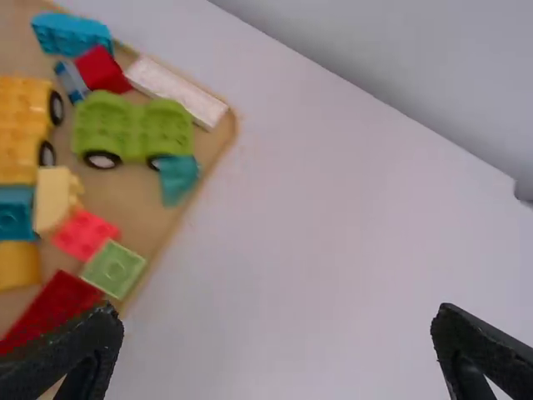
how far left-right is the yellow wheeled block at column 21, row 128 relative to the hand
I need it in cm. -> 19.2 centimeters to the left
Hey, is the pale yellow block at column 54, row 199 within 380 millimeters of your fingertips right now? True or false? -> True
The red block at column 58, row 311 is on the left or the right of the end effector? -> Left
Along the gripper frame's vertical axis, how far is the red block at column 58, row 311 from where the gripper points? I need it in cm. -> 8.5 centimeters down
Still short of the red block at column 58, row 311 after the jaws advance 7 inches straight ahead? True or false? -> False
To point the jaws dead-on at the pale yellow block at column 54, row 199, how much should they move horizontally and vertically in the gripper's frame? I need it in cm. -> 15.5 centimeters to the left, then 2.5 centimeters down
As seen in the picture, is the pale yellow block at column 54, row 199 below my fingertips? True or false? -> False
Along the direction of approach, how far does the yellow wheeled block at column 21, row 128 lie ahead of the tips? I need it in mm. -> 174 millimeters
